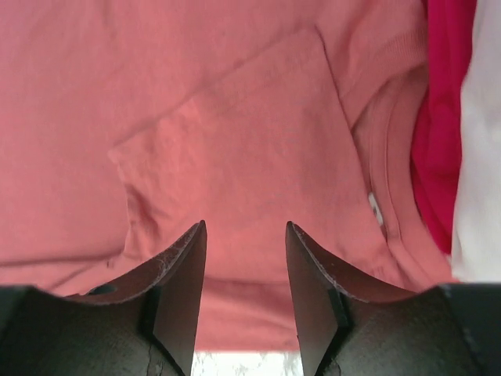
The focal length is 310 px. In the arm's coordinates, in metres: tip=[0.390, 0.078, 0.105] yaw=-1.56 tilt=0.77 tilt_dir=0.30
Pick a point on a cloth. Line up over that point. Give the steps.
Cloth: pixel (435, 164)
Going straight down, the gripper lands at: (278, 200)
Offset right in the image: about 0.094 m
Offset up in the image: about 0.030 m
Image right, in the arm's axes = (cos(yaw), sin(yaw)) = (cos(-1.56), sin(-1.56)) = (0.011, -1.000)
Image up, in the arm's axes = (-sin(yaw), cos(yaw)) = (1.000, 0.011)
Move = offset right * image right + offset up * image up = 0.094 * (0.011, -1.000) + 0.030 * (1.000, 0.011) = (0.031, -0.094) m
New position = tip + move = (0.390, 0.078) + (0.031, -0.094) = (0.421, -0.016) m
Distance to move = sqrt(0.031^2 + (-0.094)^2) = 0.099 m
Already lined up (within 0.02 m)? 0.099 >= 0.02, so no
